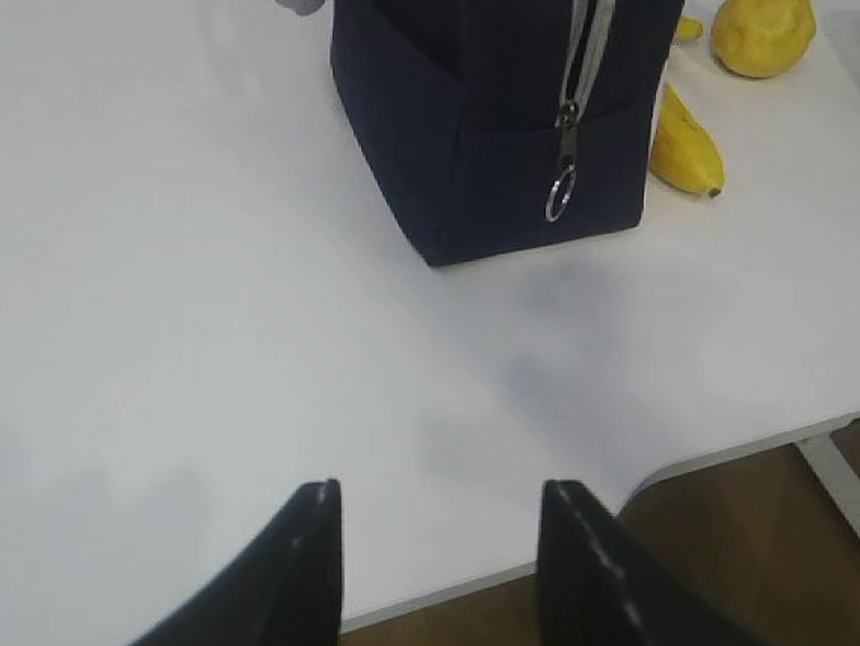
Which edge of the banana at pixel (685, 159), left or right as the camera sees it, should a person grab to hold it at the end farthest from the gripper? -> right
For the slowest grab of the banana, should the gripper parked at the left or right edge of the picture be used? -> left
